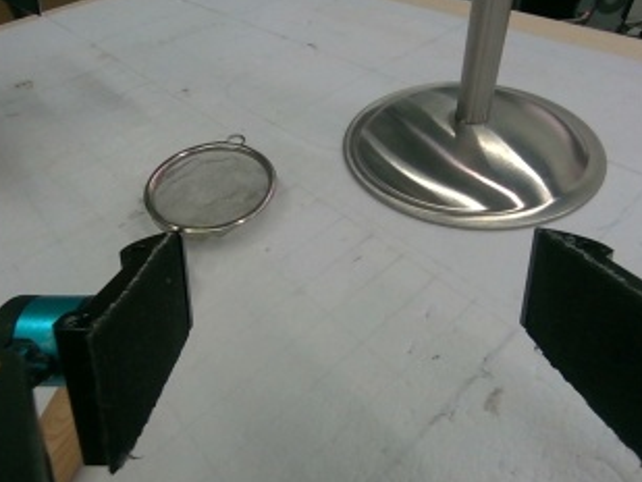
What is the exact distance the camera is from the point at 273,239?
0.228m

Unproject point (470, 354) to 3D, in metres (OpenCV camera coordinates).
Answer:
(0.058, 0.044, 0.176)

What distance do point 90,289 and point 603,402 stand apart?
0.209m

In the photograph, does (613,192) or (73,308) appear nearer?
(73,308)

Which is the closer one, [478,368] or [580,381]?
[580,381]

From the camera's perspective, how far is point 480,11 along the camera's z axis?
0.218m

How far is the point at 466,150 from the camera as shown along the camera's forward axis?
25.8 centimetres

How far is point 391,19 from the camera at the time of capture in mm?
421

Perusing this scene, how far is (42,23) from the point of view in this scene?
491 mm

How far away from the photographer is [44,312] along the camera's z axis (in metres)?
0.068

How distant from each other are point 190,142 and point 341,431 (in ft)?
0.704

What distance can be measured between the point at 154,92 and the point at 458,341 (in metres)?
0.300

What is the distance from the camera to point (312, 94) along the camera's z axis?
1.086ft

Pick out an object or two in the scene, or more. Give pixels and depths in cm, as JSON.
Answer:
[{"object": "strainer", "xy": [210, 185], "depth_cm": 26.4}]

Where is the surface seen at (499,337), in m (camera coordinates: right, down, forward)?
(0.070, 0.038, 0.180)

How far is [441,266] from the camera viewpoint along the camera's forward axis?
208 mm

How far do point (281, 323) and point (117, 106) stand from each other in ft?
0.812

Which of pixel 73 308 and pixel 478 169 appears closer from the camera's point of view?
pixel 73 308
